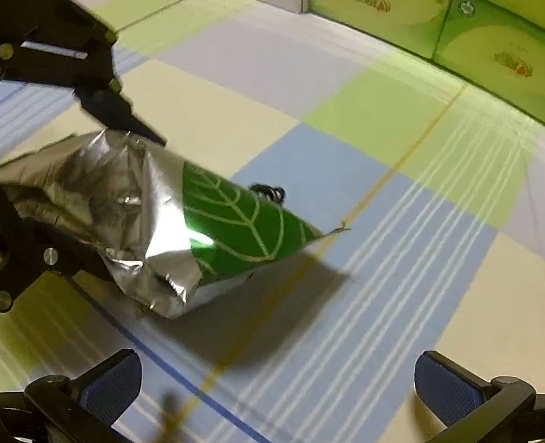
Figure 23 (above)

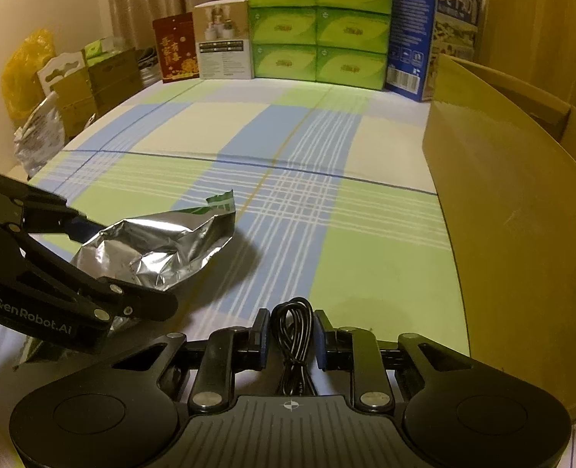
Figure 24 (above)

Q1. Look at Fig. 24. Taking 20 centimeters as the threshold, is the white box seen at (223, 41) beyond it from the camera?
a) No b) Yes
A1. b) Yes

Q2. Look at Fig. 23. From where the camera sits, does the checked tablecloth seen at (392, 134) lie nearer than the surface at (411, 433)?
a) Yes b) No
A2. b) No

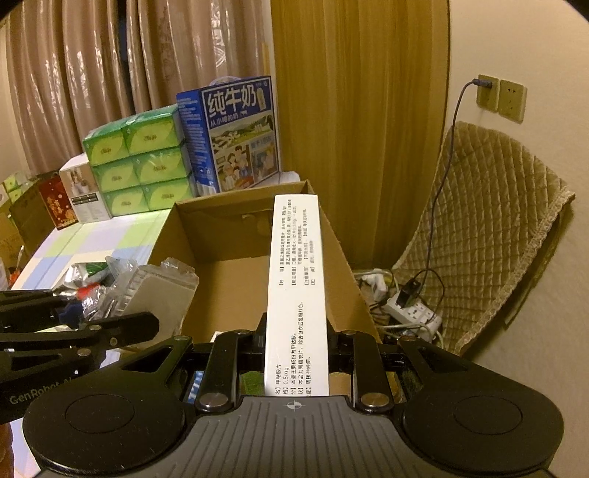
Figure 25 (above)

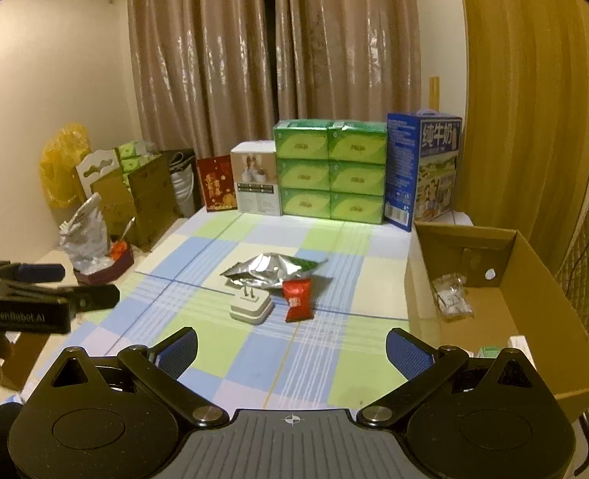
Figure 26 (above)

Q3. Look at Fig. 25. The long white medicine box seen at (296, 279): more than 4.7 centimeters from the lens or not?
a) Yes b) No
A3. a) Yes

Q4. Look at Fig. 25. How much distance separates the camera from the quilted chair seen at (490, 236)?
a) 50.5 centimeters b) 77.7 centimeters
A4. a) 50.5 centimeters

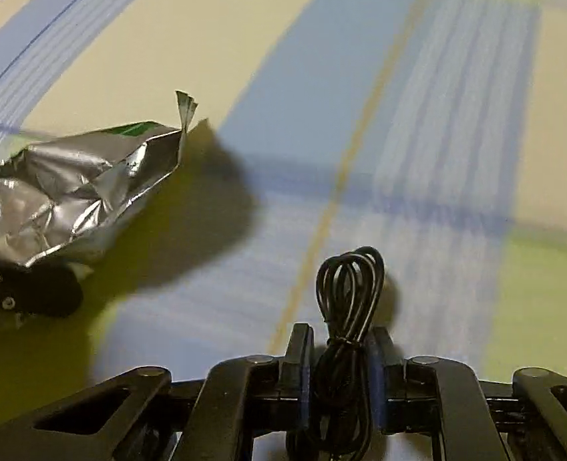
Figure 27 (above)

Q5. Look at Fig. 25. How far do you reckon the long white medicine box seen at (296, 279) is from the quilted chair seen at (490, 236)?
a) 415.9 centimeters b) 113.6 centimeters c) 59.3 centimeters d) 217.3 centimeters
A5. c) 59.3 centimeters

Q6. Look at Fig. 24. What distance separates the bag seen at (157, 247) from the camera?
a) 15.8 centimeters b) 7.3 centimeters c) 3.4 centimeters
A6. a) 15.8 centimeters

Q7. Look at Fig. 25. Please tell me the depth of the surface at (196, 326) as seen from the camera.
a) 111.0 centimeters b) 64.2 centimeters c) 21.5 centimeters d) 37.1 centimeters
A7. d) 37.1 centimeters

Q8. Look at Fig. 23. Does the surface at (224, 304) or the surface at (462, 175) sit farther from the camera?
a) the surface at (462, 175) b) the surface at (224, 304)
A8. a) the surface at (462, 175)

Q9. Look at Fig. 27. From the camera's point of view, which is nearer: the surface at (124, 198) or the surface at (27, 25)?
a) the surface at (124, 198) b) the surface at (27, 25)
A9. a) the surface at (124, 198)

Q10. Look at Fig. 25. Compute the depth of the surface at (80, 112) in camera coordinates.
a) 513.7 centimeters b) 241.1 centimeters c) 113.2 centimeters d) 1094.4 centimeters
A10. c) 113.2 centimeters

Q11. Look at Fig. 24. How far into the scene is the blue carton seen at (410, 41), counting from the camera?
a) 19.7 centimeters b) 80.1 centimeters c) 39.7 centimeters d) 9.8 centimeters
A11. c) 39.7 centimeters

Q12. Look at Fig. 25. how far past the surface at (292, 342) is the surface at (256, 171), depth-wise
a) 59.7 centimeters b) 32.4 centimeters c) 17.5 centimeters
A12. a) 59.7 centimeters

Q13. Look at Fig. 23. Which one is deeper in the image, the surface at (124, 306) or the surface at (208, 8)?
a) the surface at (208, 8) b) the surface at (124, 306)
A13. a) the surface at (208, 8)

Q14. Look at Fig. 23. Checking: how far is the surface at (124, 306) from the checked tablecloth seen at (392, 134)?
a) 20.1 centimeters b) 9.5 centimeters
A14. a) 20.1 centimeters

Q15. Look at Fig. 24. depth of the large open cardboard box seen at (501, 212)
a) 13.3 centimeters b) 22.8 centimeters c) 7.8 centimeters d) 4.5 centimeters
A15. a) 13.3 centimeters

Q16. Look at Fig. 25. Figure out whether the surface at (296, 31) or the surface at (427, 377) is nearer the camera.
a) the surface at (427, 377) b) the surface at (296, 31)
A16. a) the surface at (427, 377)

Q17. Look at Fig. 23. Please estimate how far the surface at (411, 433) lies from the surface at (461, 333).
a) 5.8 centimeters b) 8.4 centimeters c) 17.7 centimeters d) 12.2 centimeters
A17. a) 5.8 centimeters

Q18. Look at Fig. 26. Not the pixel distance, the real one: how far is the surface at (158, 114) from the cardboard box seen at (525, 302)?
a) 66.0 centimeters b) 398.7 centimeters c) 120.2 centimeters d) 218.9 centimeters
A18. d) 218.9 centimeters

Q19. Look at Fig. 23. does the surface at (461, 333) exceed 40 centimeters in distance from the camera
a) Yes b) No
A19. b) No

